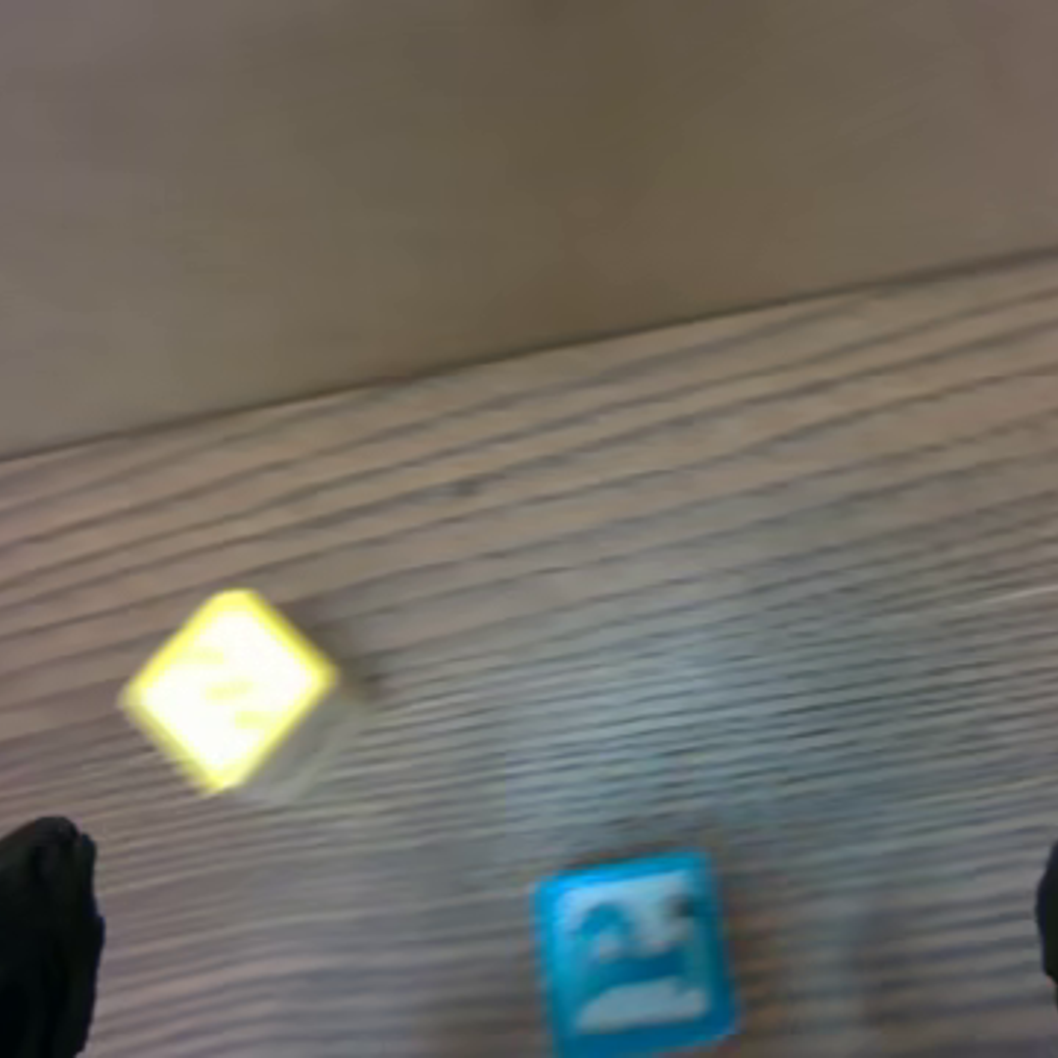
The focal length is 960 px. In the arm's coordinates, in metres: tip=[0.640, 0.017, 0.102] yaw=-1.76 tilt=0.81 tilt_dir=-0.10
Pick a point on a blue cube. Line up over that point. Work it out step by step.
Blue cube: at (630, 921)
Spot straight below the gripper: (627, 886)
Error right in the picture ~ 0.000 m
Error up in the picture ~ -0.006 m
Picture right, in the arm's axes = (cos(yaw), sin(yaw)) = (cos(-1.76), sin(-1.76)) = (-0.188, -0.982)
Picture up, in the arm's axes = (-sin(yaw), cos(yaw)) = (0.982, -0.188)
Move = error right * picture right + error up * picture up = 0.000 * (-0.188, -0.982) + (-0.006) * (0.982, -0.188) = (-0.006, 0.001) m
New position = tip + move = (0.640, 0.017) + (-0.006, 0.001) = (0.634, 0.018) m
Distance to move = sqrt((-0.006)**2 + 0.001**2) = 0.006 m
Already lined up (within 0.02 m)? 0.006 < 0.02, so yes
